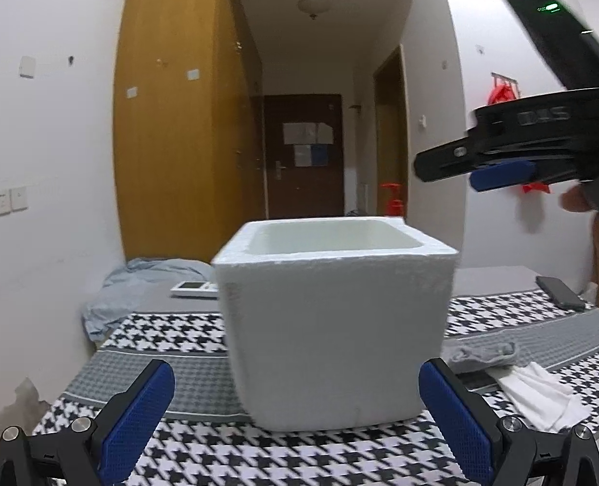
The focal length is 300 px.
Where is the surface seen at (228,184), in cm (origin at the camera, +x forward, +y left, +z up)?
(173.0, 42.5, 35.9)

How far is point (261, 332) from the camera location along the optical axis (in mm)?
197

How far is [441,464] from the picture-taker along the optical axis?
0.170 metres

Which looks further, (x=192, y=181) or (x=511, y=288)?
(x=192, y=181)

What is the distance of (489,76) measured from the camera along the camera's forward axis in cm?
117.9

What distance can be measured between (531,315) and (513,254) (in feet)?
4.331

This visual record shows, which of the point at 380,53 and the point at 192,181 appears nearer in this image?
the point at 192,181

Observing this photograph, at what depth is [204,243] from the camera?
4.879ft

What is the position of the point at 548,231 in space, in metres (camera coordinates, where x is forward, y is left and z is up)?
(1.376, -1.564, 0.126)

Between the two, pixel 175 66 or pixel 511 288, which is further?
pixel 175 66

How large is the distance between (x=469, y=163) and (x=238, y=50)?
7.736 ft

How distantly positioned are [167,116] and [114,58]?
56.2 centimetres

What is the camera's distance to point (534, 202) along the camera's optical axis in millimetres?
1334

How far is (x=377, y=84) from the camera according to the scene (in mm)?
2597

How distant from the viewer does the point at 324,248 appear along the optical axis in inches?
13.67

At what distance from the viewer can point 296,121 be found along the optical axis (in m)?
3.737

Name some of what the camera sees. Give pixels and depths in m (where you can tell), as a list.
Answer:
- remote (195, 289): 0.537 m
- white cloth (539, 397)
- phone (561, 293)
- white foam box (332, 325): 0.198 m

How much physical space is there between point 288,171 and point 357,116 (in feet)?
3.848
